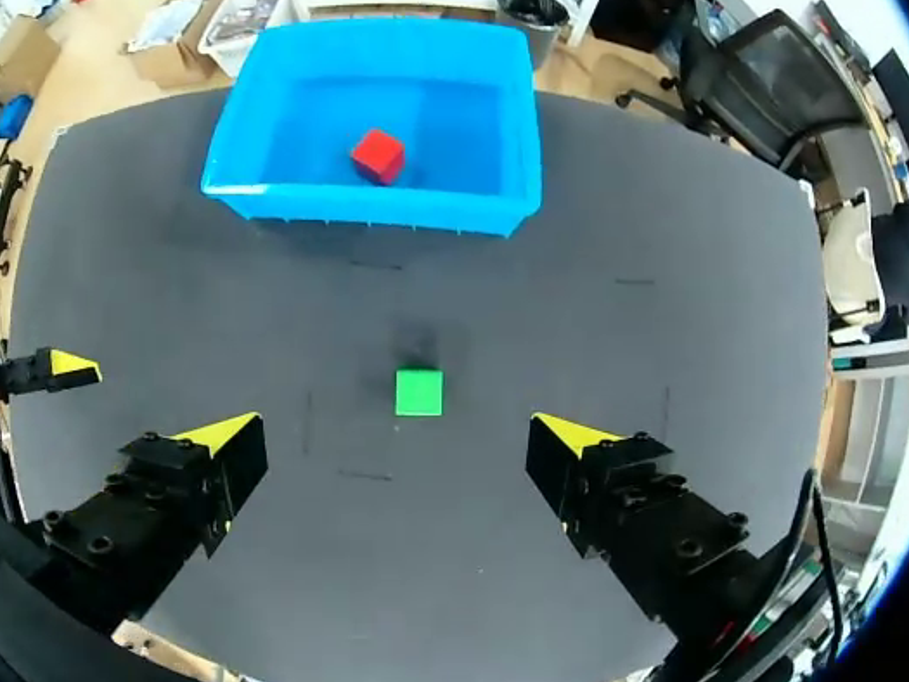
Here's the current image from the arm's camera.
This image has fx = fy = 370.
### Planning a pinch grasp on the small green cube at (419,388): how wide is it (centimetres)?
2.9 centimetres.

